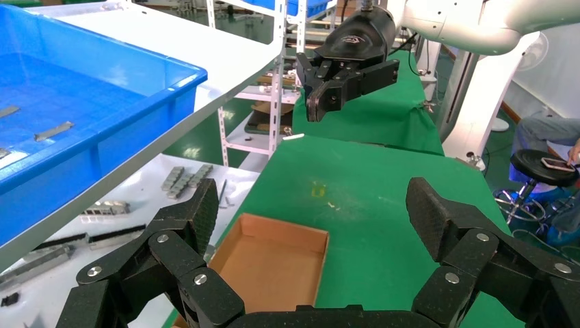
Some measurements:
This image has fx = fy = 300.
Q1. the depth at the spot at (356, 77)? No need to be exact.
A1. approx. 0.31 m

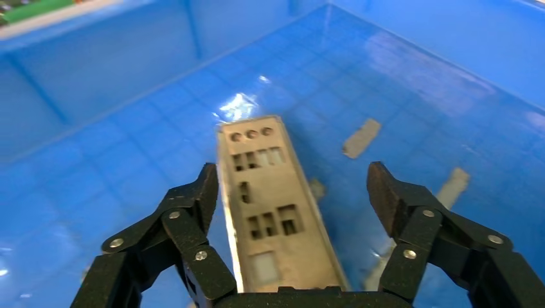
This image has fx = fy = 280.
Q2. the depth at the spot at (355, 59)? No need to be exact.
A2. approx. 0.29 m

